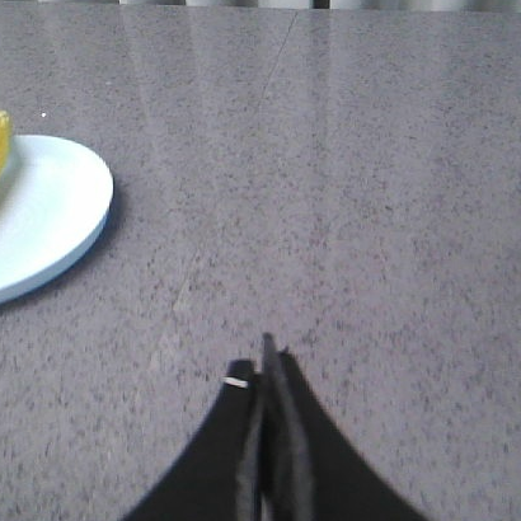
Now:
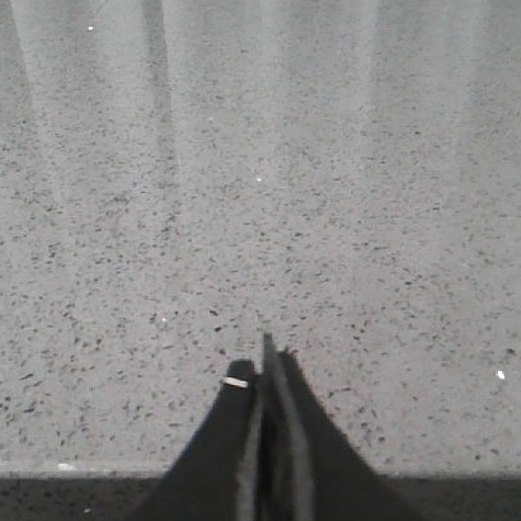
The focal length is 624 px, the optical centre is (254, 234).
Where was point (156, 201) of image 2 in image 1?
[337, 348]
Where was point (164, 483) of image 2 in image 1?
on the gripper
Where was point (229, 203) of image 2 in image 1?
[398, 360]
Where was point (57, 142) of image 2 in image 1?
[252, 260]
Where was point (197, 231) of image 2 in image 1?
[371, 392]
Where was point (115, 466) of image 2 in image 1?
out of view
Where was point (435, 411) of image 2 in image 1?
out of view
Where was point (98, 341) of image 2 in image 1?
hidden
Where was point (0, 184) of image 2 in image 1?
[211, 311]
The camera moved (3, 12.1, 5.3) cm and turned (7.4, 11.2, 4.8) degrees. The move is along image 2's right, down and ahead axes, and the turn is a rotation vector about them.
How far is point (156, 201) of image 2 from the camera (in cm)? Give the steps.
In image 1: (337, 348)
Lens distortion: small
With the camera's turn undone = (337, 348) rotated by (-7.4, -11.2, -4.8) degrees = (228, 430)
Shift in y = 430 - 201 = 229 px
Pixels from centre = 430 - 234 = 196 px
Depth = (focal length * move down - pixels from centre * move ahead) / shift = (624 * 12.1 - 196 * 5.3) / 229 = (7550.4 - 1038.8) / 229 = 6511.6 / 229 = 28.4 cm
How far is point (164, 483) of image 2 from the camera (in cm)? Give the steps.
In image 1: it moves with the camera, so can't triangulate
Estimated depth: about 7.5 cm
